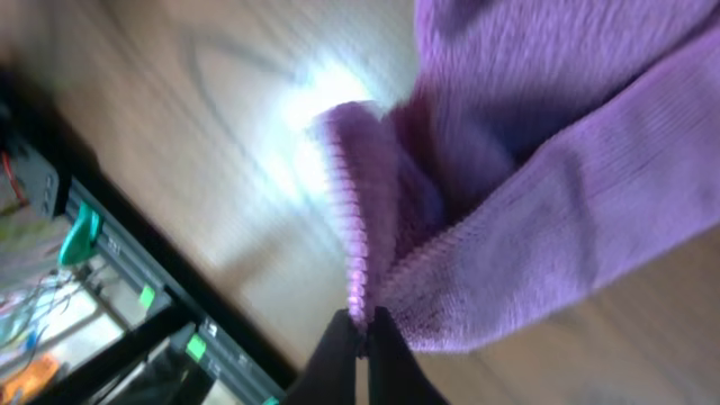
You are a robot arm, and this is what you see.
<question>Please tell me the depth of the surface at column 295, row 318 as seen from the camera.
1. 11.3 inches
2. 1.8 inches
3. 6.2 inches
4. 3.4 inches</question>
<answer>1</answer>
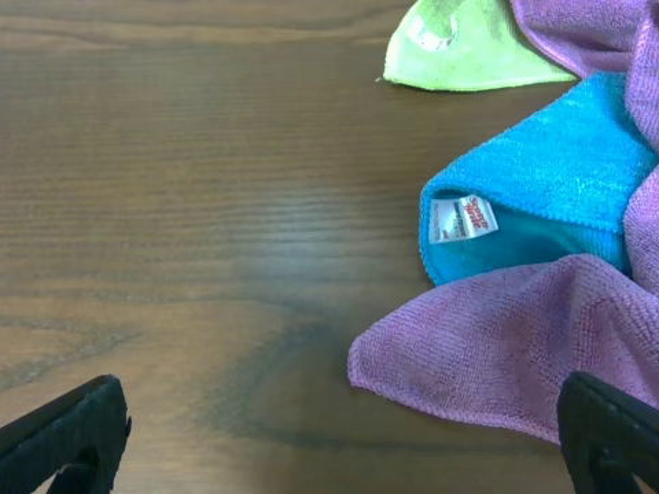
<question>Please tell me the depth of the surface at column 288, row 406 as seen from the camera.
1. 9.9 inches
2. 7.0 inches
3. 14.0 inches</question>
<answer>2</answer>
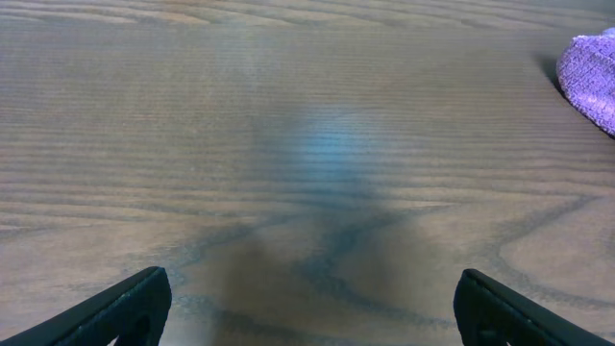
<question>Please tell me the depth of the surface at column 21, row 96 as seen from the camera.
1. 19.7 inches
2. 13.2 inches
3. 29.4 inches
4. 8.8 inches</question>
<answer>4</answer>
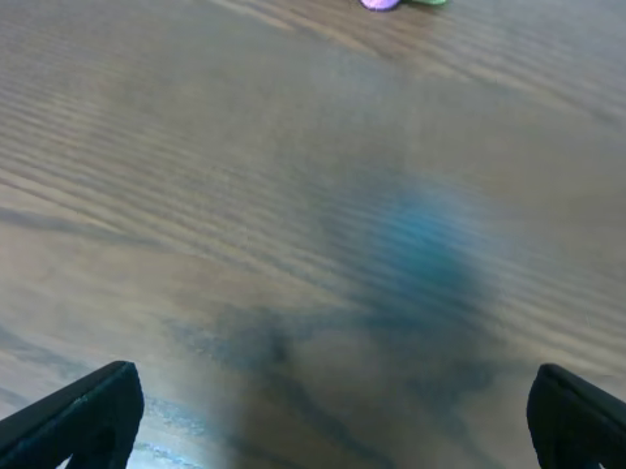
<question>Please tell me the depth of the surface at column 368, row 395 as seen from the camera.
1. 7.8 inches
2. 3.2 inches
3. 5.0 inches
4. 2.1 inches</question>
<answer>1</answer>
